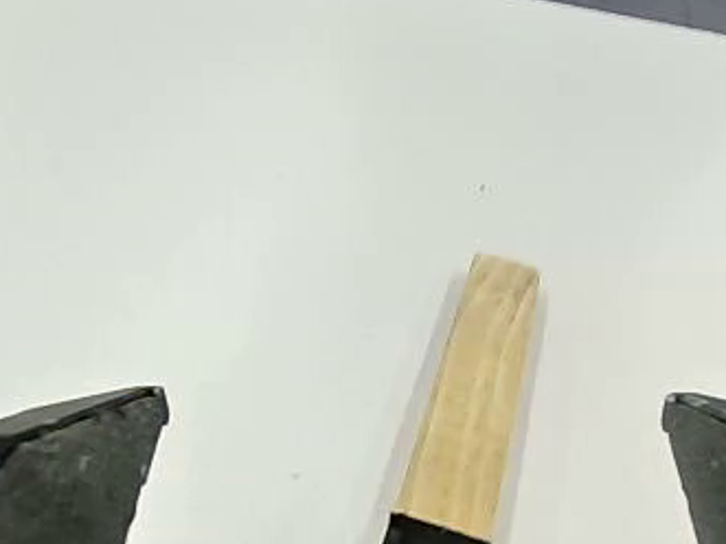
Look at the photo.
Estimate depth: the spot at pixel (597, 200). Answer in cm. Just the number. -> 26.7
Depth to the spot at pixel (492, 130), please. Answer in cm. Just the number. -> 30.1
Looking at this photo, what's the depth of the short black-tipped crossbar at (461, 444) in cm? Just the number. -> 16.3
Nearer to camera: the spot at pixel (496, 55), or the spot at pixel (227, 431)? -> spot at pixel (227, 431)
